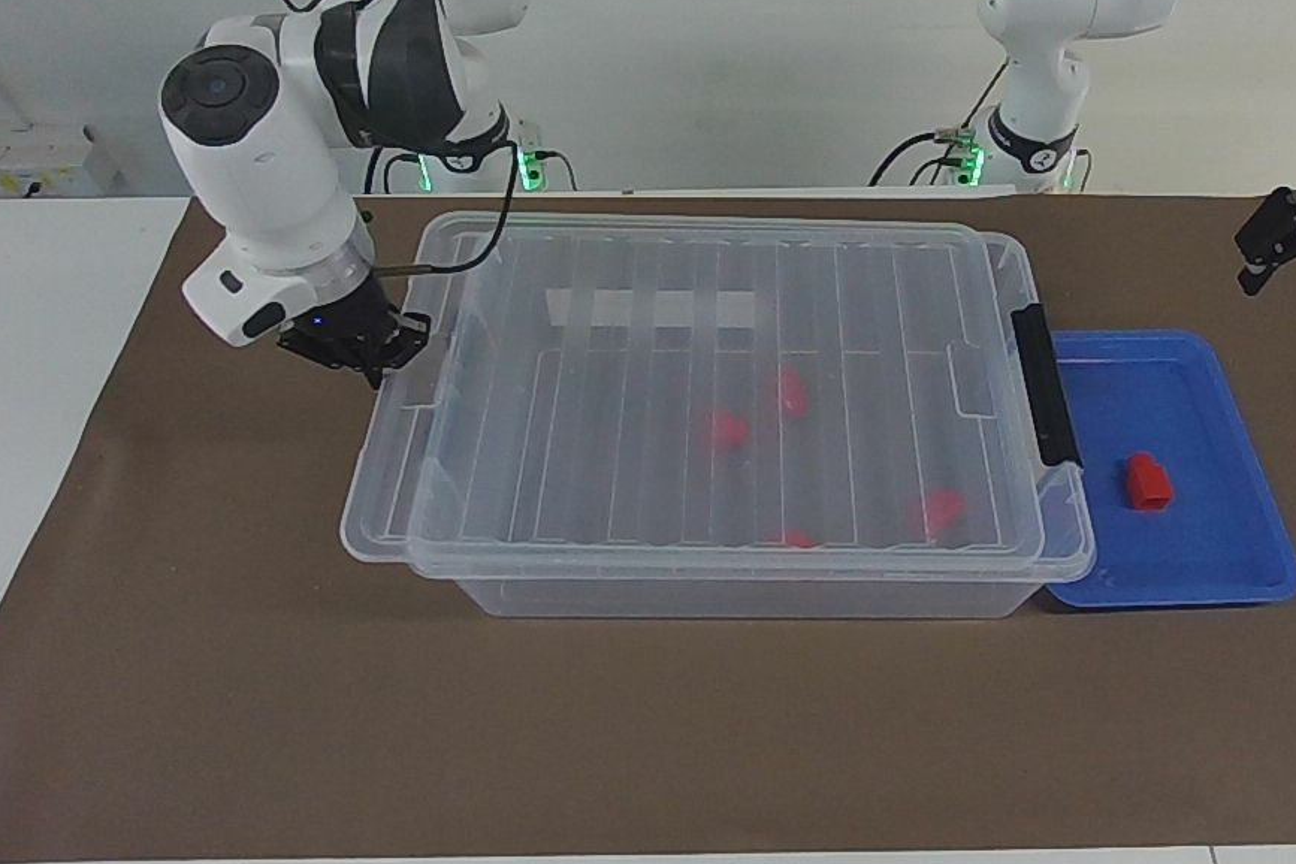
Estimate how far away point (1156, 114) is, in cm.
194.4
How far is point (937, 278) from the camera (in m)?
0.943
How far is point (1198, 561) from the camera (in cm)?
94.6
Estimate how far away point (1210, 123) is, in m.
1.970
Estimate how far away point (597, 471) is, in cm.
79.2
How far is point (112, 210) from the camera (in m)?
1.209
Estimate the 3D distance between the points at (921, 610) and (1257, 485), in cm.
39.3
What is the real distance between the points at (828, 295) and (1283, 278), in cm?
66.1
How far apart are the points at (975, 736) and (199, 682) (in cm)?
72.4
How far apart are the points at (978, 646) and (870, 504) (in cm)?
22.2
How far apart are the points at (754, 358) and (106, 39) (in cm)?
157.0
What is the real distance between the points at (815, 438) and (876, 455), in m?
0.056
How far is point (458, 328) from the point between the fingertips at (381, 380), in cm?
8.5
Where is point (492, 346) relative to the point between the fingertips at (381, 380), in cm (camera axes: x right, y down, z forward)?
9.8, -3.3, 1.9
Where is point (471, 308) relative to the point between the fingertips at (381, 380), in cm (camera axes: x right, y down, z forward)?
7.0, -7.0, 4.5
